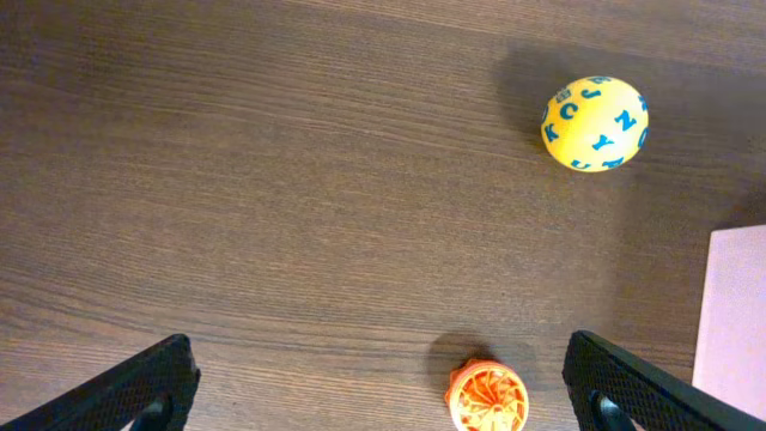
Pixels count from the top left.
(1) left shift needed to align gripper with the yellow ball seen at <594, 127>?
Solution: no
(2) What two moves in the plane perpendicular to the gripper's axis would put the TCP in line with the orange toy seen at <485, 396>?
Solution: Move 6.5cm to the right and 14.1cm down.
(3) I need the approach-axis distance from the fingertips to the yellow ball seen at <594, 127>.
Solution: About 17.6cm.
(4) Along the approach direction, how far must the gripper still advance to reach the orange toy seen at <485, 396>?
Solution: It's 10.2cm.
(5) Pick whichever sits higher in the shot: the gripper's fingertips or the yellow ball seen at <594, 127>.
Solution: The yellow ball seen at <594, 127> is higher in the shot.
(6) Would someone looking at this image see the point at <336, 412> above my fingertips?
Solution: No.
